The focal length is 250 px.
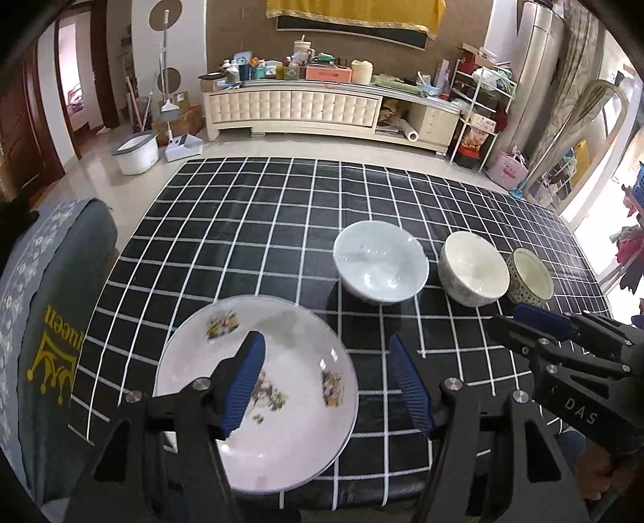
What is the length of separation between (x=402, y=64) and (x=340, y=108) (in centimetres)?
63.4

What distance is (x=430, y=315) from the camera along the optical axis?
0.29 m

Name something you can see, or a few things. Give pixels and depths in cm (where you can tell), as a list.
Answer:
- grey cover (48,322)
- white bowl (471,274): 32.2 cm
- black checked table (241,225): 34.4 cm
- pale blue bowl (380,262): 30.6 cm
- small patterned bowl (529,278): 31.9 cm
- long cabinet (294,109): 126.7 cm

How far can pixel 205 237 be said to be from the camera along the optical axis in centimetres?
32.4

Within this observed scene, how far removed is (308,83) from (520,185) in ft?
5.54

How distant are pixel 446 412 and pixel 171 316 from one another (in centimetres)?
28.8

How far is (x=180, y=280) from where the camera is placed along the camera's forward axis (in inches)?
10.93

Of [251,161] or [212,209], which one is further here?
[251,161]

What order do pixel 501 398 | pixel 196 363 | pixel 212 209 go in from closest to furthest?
1. pixel 501 398
2. pixel 196 363
3. pixel 212 209

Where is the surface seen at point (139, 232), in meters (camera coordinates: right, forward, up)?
(-0.305, 0.318, 0.062)

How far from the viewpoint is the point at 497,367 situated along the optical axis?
24.5 centimetres

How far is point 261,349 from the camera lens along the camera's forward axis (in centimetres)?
10.6

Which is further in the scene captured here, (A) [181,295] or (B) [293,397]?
(A) [181,295]

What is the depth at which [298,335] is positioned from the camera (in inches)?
8.71

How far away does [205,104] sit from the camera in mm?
1153

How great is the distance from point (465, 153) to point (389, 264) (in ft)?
5.36

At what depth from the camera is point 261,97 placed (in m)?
1.18

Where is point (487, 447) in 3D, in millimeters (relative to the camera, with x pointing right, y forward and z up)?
(187, 181, -205)
